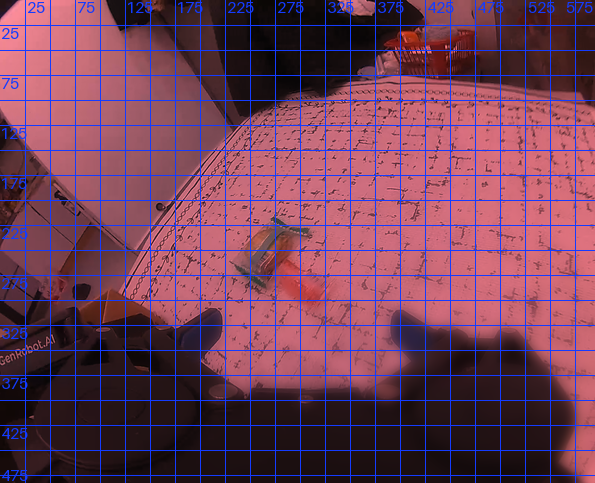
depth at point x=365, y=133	371 millimeters
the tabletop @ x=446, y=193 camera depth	260 millimeters
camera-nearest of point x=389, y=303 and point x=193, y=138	Point x=389, y=303
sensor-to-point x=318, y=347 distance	233 millimeters
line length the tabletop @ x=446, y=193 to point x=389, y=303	133 millimeters
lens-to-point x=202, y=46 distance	1097 millimeters
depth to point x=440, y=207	254 millimeters
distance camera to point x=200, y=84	1347 millimeters
